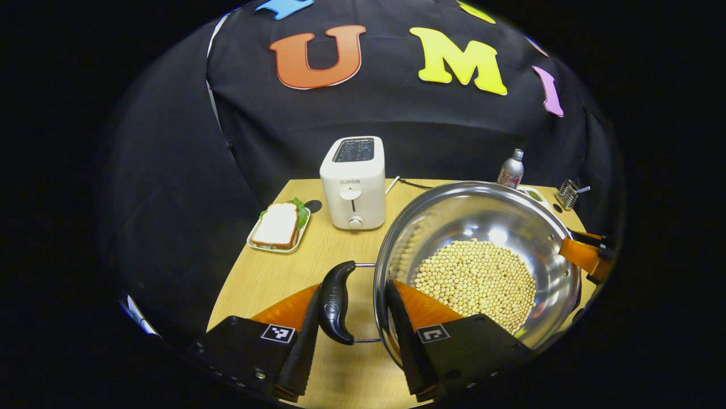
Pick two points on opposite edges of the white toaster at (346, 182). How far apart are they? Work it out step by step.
Physical size ≈ 11.0 cm
Endpoints: (322, 183), (384, 182)
Size in the image = √((384 - 322)² + (183 - 182)²) = 62 px
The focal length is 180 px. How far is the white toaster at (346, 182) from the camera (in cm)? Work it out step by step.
Distance = focal length · physical size / size in the image = 180 · 11.0 / 62 = 31.9 cm
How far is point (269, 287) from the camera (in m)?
0.286
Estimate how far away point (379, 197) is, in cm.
33.5
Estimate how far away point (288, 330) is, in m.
0.066
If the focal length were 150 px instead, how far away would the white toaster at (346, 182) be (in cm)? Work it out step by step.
Distance = focal length · physical size / size in the image = 150 · 11.0 / 62 = 26.6 cm
